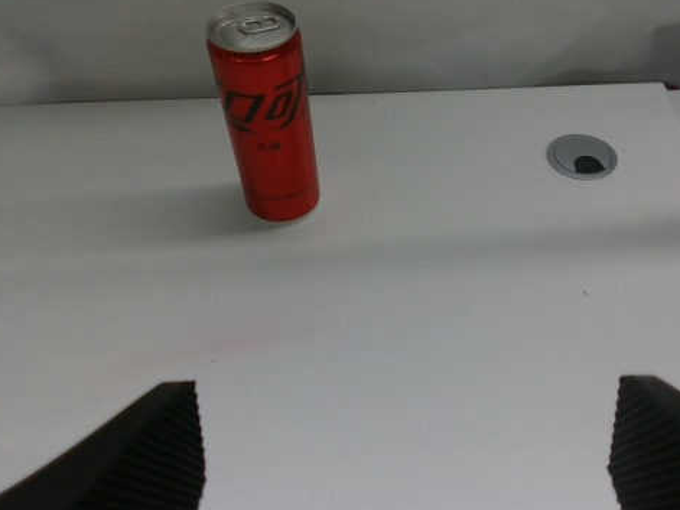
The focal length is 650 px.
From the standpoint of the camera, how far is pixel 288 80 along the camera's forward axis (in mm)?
403

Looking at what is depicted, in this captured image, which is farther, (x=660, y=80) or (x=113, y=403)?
(x=660, y=80)

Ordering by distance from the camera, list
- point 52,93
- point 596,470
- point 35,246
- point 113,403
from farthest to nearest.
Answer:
point 52,93 → point 35,246 → point 113,403 → point 596,470

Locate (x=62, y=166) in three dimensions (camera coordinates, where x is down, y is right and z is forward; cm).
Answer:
(-7.2, -22.7, 55.2)

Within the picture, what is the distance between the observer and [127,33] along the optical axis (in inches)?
22.88

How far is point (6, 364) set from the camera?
419mm

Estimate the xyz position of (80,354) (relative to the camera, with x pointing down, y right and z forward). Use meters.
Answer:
(0.063, -0.163, 0.420)

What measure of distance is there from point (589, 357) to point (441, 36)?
336mm

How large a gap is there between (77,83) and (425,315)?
0.40 m

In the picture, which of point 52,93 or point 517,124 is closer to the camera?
point 517,124

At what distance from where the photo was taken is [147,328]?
432 millimetres

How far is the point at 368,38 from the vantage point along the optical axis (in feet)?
1.95

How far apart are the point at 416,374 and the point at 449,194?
0.17 metres

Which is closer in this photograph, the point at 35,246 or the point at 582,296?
the point at 582,296

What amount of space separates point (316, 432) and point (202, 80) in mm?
379

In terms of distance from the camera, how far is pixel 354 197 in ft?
1.67

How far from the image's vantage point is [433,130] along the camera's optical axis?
567 millimetres

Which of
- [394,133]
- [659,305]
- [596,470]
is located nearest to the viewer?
[596,470]

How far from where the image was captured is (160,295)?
1.480ft

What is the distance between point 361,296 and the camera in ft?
1.45

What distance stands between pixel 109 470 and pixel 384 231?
0.40 metres

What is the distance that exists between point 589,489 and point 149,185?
387 millimetres

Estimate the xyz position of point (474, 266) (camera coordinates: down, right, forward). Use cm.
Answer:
(0.8, 9.5, 45.5)
